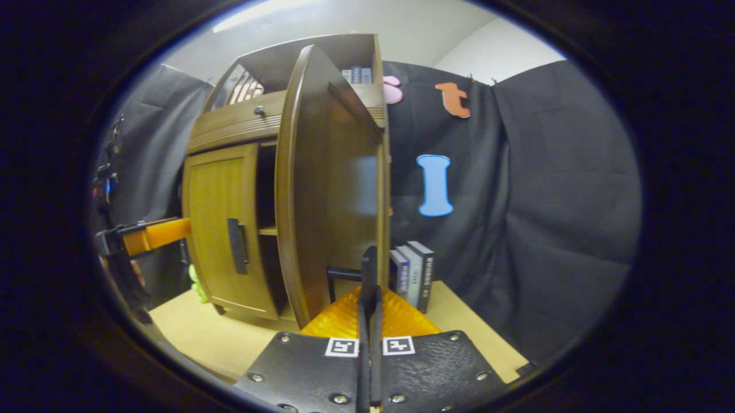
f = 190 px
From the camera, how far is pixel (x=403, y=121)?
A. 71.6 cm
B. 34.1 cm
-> A
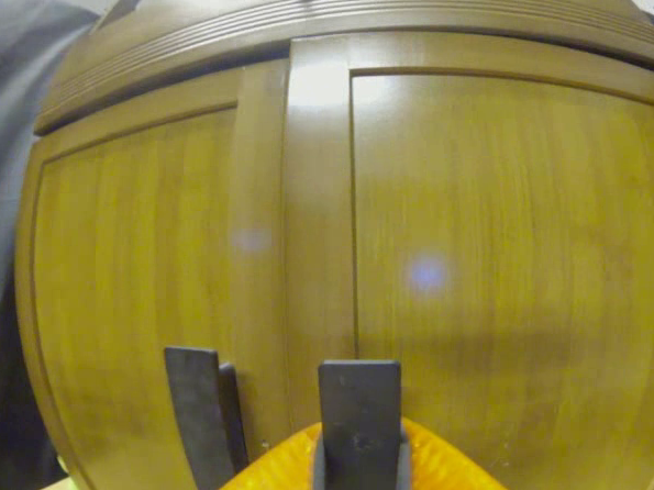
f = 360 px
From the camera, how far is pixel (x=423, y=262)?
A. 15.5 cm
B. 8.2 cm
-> A
